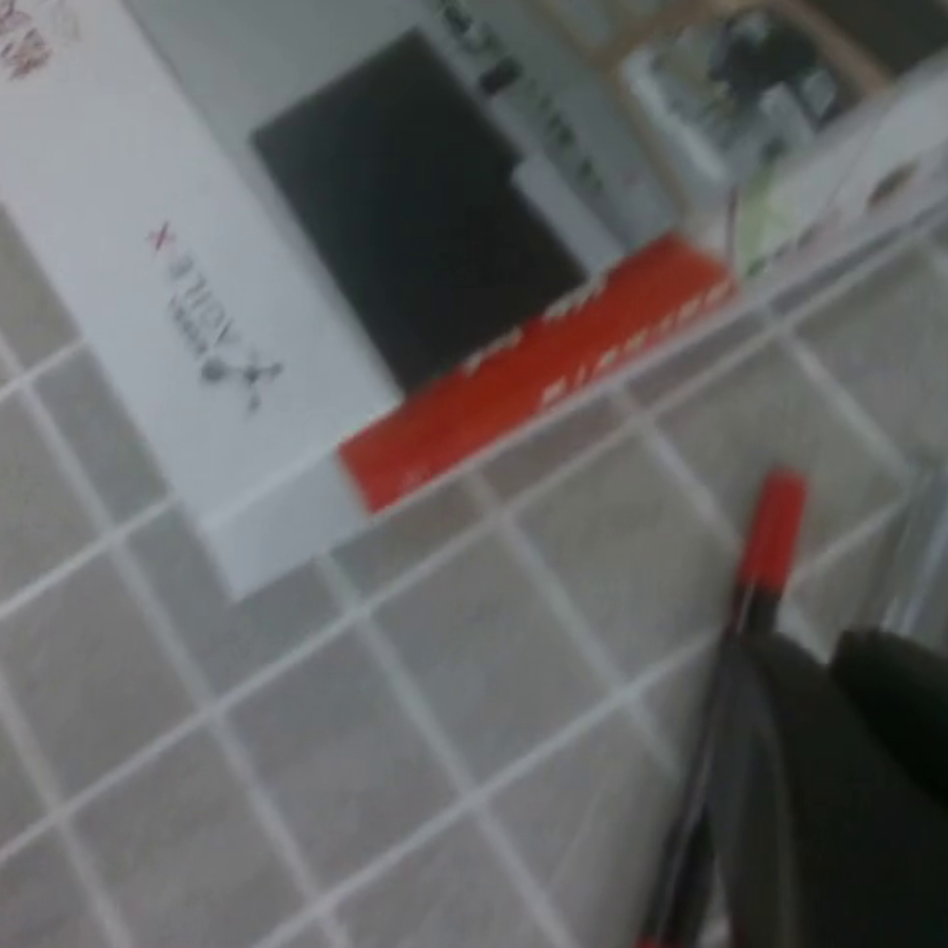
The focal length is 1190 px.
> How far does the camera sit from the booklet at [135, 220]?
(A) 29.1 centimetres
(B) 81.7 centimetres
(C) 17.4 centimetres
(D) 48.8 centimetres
(A) 29.1 centimetres
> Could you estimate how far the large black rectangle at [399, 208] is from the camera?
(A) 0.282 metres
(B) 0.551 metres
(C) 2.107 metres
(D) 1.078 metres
(A) 0.282 metres
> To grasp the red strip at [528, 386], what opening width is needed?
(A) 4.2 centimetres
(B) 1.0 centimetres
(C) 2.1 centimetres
(C) 2.1 centimetres
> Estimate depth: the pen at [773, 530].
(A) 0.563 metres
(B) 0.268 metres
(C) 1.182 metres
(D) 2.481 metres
(B) 0.268 metres
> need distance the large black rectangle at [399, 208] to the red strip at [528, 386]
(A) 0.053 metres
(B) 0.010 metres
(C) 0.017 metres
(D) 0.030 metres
(A) 0.053 metres
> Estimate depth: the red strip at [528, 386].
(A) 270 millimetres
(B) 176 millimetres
(A) 270 millimetres
